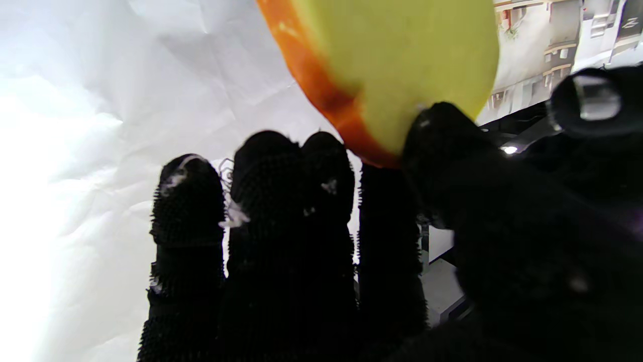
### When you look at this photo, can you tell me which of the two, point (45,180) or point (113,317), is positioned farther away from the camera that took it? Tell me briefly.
Point (113,317) is deeper.

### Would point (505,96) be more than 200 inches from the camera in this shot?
no

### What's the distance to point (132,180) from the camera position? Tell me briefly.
The camera is 26.3 inches from point (132,180).

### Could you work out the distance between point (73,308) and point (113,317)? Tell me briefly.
Approximately 3.3 inches.

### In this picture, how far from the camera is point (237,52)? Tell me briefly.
Approximately 29.2 inches.

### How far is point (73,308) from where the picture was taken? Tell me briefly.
It's 24.2 inches away.

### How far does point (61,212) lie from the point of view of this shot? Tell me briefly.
It's about 23.4 inches away.

